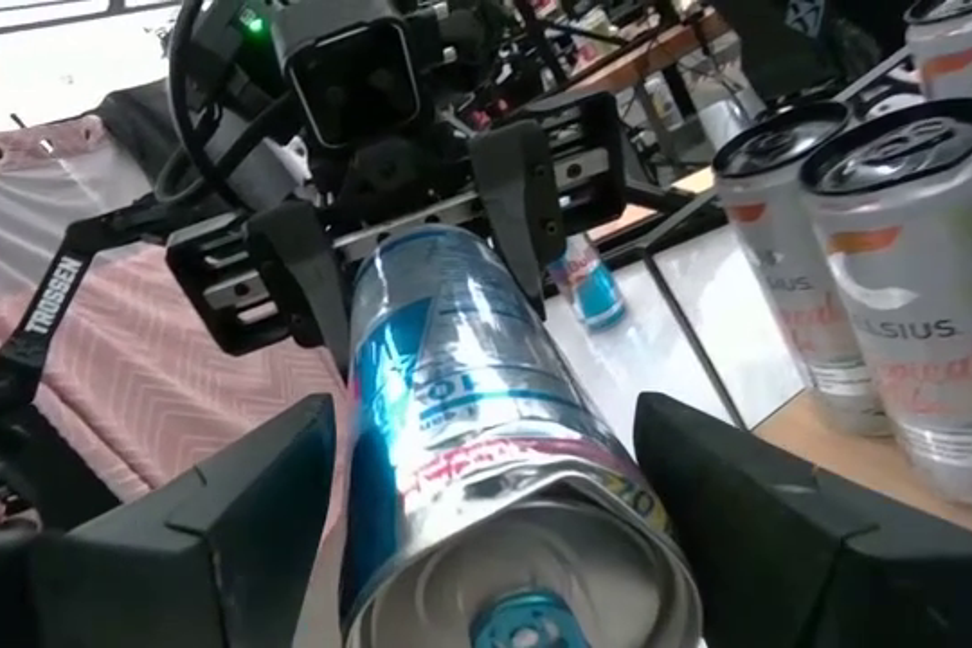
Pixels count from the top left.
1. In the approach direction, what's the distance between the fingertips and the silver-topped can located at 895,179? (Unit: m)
Estimated 0.095 metres.
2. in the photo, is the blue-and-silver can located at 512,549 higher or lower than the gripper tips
The blue-and-silver can located at 512,549 is lower in the photo.
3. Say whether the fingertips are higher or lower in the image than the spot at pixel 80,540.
In the image, the fingertips appear higher than the spot at pixel 80,540.
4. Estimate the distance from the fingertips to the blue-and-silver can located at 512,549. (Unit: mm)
Something like 37 millimetres.
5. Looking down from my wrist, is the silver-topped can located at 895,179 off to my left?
No.
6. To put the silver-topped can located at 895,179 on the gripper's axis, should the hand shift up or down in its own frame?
Go up.
